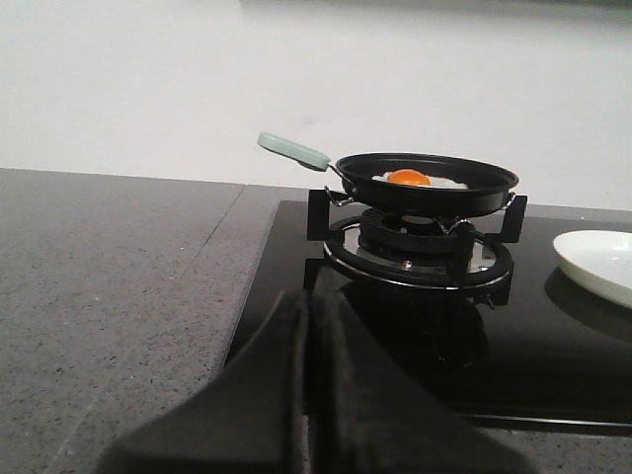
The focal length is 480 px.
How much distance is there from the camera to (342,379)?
0.260ft

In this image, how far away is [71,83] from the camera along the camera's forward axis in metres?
0.703

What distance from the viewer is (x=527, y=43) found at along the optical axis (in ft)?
2.223

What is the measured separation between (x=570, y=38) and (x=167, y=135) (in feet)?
1.935

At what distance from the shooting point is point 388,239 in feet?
1.421

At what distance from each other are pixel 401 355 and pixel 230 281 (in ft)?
0.531

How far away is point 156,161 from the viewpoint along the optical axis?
2.430 feet

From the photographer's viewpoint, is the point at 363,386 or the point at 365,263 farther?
the point at 365,263

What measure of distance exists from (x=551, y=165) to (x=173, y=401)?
664 mm

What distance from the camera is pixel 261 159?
73.7 cm

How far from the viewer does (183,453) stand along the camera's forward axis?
0.180ft

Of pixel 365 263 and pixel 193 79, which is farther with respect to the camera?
pixel 193 79

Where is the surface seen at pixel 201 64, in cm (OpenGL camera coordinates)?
(-16.3, 21.4, -69.2)

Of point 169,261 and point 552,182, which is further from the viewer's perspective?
point 552,182

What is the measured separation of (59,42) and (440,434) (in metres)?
0.776

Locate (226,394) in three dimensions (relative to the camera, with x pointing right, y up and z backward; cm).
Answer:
(-1.3, -2.6, -7.2)

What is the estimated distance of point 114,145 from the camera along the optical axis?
28.87 inches

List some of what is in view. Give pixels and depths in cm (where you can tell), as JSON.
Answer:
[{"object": "pale green handle", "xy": [292, 149], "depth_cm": 39.6}, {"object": "black frying pan", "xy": [428, 183]}]
